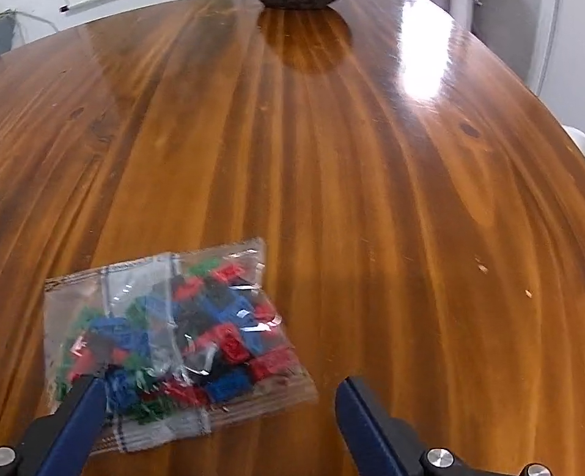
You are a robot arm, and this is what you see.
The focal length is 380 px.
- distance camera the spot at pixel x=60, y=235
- 19.8 centimetres.
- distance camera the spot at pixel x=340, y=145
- 24.2 centimetres.
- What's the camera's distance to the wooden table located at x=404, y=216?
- 20.0 centimetres.
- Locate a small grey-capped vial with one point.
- Not in frame.
